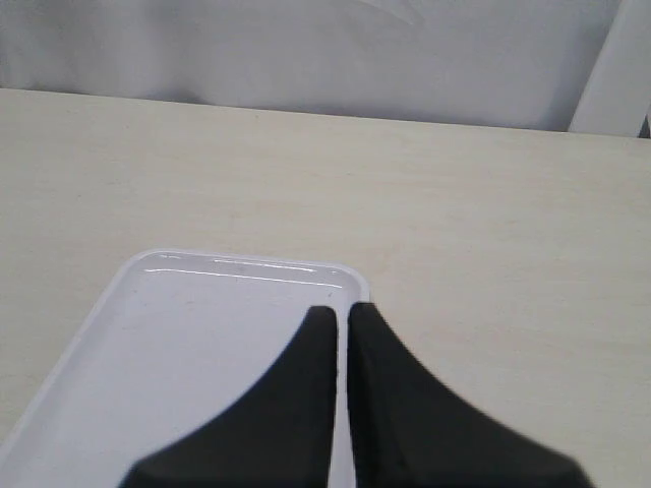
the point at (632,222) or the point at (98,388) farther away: point at (632,222)
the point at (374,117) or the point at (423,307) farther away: point at (374,117)
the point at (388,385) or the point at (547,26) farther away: point at (547,26)
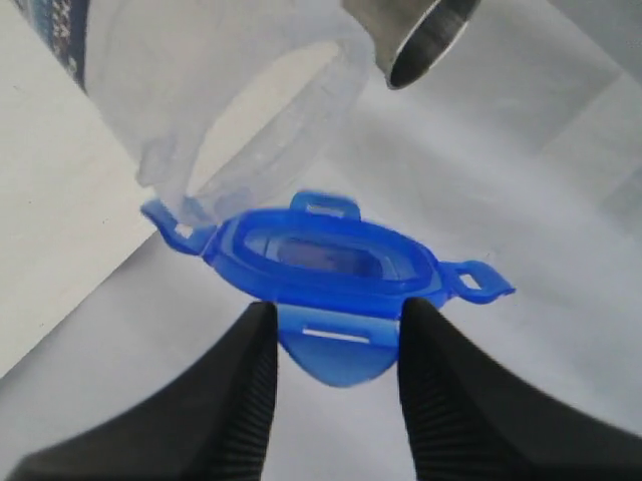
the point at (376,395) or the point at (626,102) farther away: point at (626,102)
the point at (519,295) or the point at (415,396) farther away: point at (519,295)
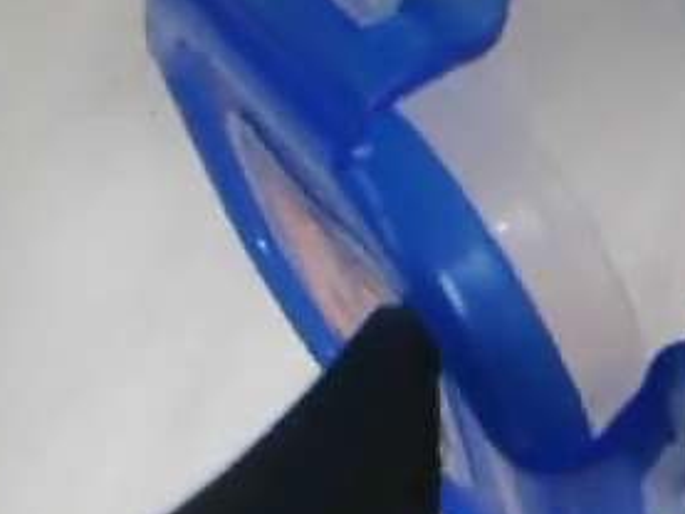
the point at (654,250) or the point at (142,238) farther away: point at (142,238)
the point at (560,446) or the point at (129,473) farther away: point at (129,473)
